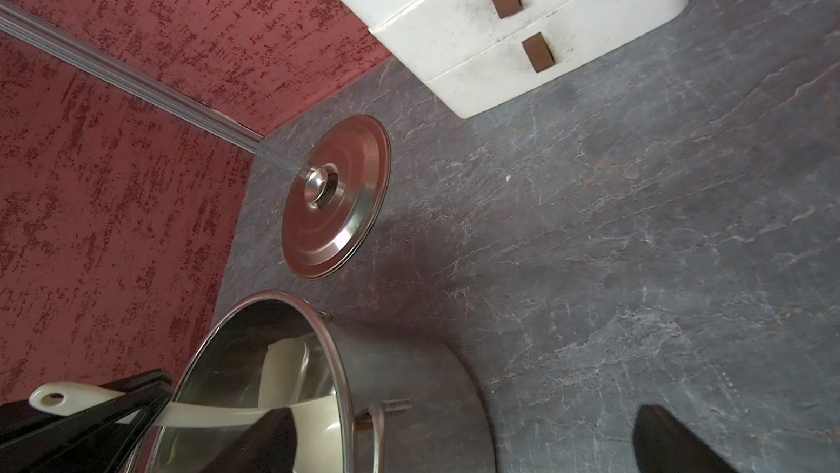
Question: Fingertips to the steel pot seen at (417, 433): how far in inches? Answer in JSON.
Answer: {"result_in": 6.9}

